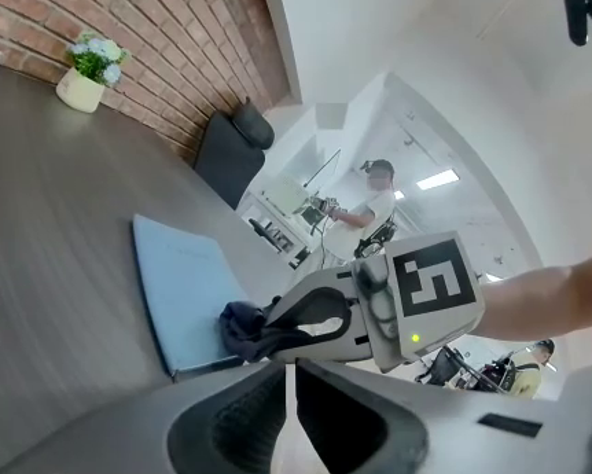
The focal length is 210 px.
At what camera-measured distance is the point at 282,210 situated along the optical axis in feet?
5.367

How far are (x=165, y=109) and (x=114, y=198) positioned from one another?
0.687 meters

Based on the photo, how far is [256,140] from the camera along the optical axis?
113.2 centimetres

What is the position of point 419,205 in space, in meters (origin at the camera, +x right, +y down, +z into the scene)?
(2.885, -0.783, 4.525)

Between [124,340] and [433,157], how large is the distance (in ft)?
13.340

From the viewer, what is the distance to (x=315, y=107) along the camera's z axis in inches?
52.72

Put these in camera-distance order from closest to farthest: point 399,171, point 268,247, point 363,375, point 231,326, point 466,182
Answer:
point 363,375, point 231,326, point 268,247, point 466,182, point 399,171

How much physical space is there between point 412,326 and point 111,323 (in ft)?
0.758

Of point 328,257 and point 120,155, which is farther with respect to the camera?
point 328,257

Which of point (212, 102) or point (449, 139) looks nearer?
point (212, 102)

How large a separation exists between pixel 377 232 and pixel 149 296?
165.1 centimetres

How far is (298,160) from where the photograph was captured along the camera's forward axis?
216.3 cm

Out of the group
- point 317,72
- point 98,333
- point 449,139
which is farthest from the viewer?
point 449,139

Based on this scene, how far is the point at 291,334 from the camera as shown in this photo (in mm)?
191

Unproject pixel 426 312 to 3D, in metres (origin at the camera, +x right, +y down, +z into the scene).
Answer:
(0.092, 0.051, 0.126)

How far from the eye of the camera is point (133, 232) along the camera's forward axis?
0.728ft

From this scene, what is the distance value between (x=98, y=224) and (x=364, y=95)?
1711 millimetres

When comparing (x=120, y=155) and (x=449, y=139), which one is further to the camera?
(x=449, y=139)

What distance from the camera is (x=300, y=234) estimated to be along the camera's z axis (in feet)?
4.944

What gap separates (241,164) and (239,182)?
0.114 metres

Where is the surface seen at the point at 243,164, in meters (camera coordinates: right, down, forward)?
(-0.298, -0.427, 1.167)

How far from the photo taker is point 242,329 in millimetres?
194

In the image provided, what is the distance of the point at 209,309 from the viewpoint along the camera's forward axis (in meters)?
0.218
